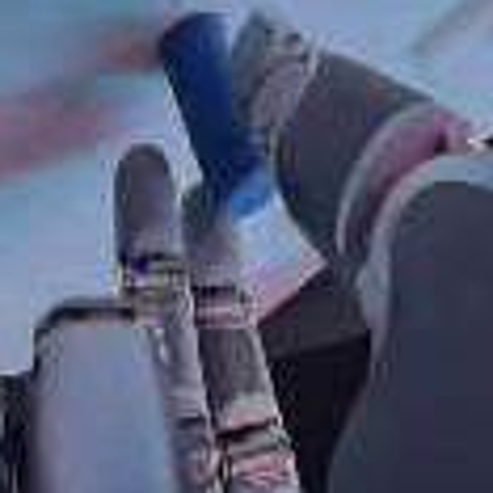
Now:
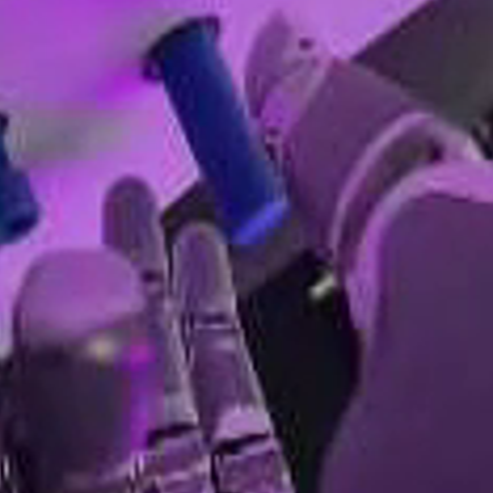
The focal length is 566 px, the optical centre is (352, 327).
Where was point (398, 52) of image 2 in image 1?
out of view
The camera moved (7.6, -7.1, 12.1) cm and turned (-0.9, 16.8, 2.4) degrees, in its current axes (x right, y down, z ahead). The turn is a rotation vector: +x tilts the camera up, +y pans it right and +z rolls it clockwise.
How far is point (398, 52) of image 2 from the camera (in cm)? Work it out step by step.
Match in image 1: out of view, so can't triangulate
Depth by eye ≈ 26.0 cm
